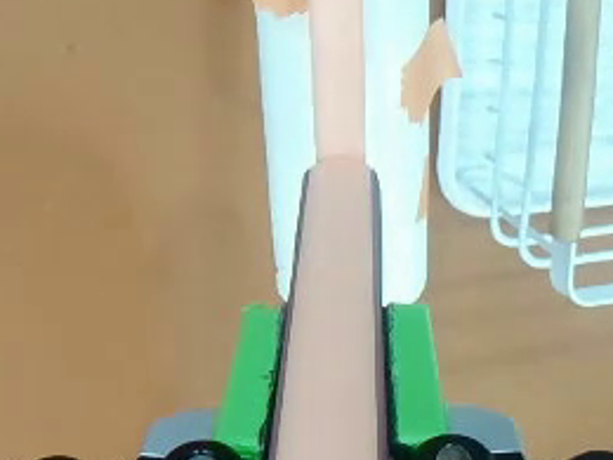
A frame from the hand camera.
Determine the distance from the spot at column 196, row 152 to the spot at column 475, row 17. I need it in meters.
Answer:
About 0.166 meters.
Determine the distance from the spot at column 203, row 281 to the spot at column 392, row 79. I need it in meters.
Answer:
About 0.287 meters.
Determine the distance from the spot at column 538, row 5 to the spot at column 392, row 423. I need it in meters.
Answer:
About 0.379 meters.
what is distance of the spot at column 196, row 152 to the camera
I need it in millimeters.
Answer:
About 430 millimeters.
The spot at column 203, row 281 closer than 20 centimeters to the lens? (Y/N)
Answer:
N.
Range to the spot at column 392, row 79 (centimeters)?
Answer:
About 18.2 centimeters.
